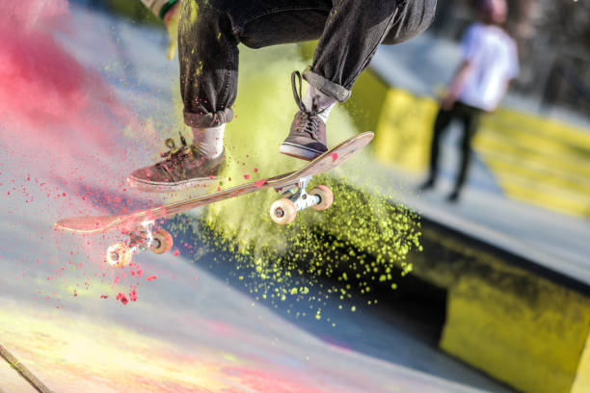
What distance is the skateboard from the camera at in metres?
2.03 meters

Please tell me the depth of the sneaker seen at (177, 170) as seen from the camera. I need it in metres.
2.11 meters

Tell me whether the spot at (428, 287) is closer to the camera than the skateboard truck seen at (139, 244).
No

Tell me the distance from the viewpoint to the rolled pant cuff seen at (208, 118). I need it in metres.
2.02 meters

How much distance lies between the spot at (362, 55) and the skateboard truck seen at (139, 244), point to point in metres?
0.75 meters

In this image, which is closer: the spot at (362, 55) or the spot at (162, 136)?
The spot at (362, 55)

